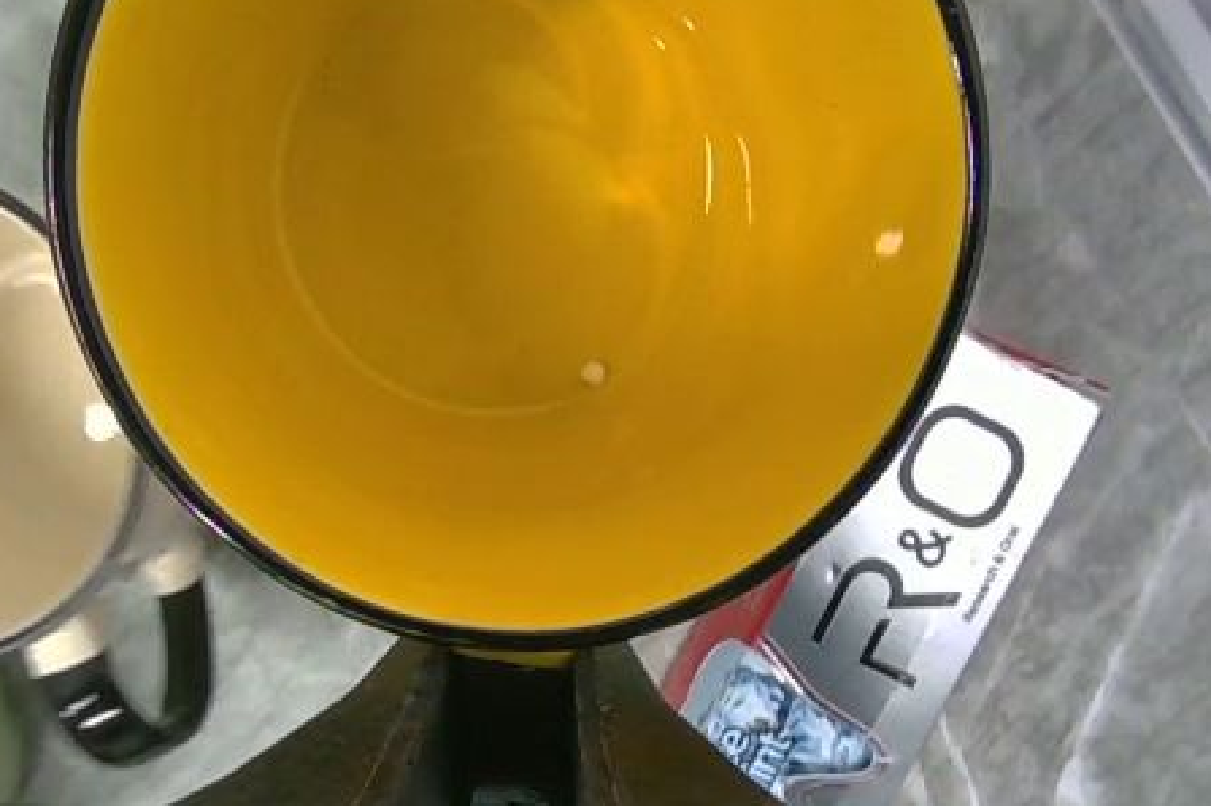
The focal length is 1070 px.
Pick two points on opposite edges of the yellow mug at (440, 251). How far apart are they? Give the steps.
Real span ≈ 8.2 cm
Edges: (85, 251), (960, 251)
Span in the image = 960 − 85 = 875 px
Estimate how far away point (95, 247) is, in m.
0.095
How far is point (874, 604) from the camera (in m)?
0.234
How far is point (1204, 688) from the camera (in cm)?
28.1
